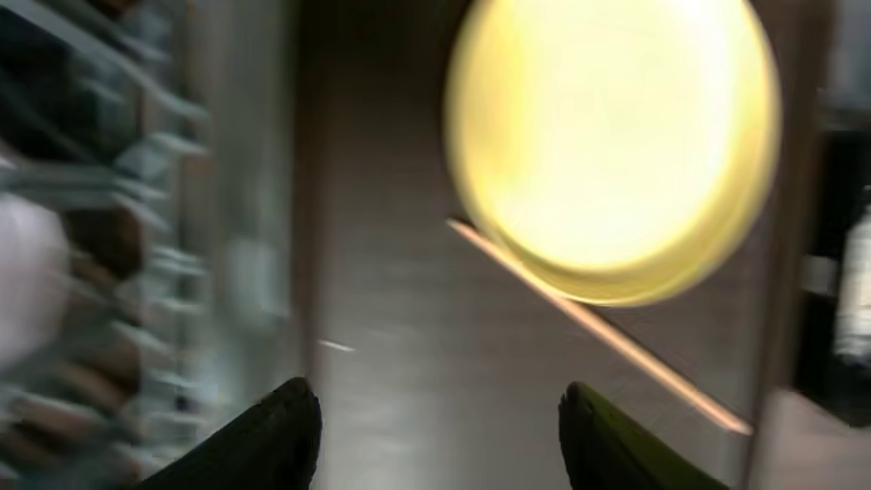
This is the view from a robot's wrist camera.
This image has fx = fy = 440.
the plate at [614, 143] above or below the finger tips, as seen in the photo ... above
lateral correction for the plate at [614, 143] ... right
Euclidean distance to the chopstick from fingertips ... 188 mm
